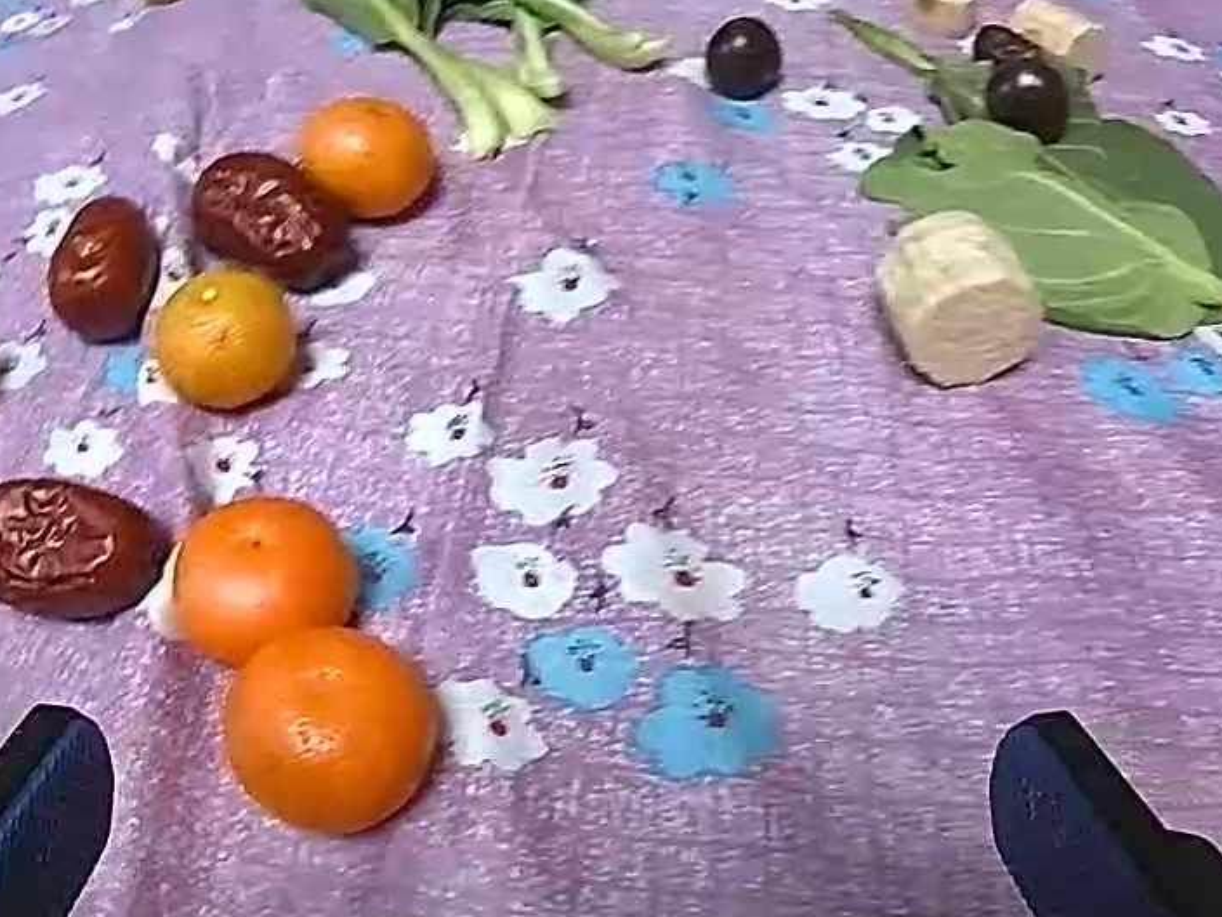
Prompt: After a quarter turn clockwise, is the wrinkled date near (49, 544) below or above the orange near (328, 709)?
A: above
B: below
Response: A: above

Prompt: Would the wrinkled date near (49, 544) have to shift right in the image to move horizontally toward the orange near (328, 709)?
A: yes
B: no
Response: A: yes

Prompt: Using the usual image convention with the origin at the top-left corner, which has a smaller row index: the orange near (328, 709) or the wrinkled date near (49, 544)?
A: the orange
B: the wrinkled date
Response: B: the wrinkled date

